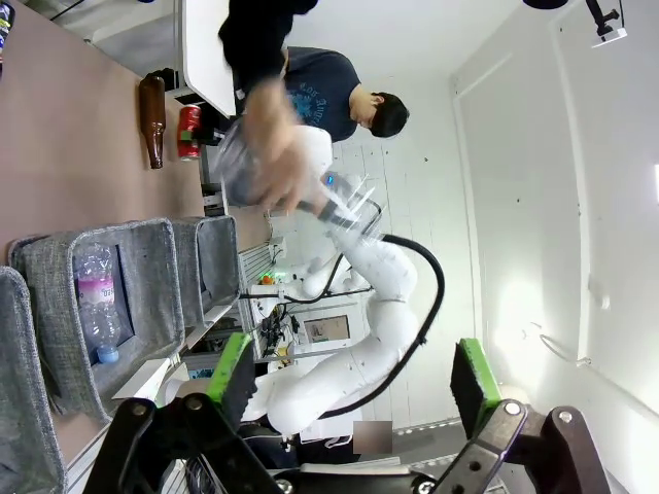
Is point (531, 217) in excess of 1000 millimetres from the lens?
Yep

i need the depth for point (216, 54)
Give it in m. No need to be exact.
The depth is 1.26 metres.

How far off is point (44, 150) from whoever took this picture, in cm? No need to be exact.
I'd say 38 centimetres.

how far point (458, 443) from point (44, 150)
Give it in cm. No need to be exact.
428 centimetres or so.

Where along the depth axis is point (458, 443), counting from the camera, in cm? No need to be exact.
It's 357 centimetres away.

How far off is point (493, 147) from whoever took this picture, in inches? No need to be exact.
The camera is 112 inches from point (493, 147).

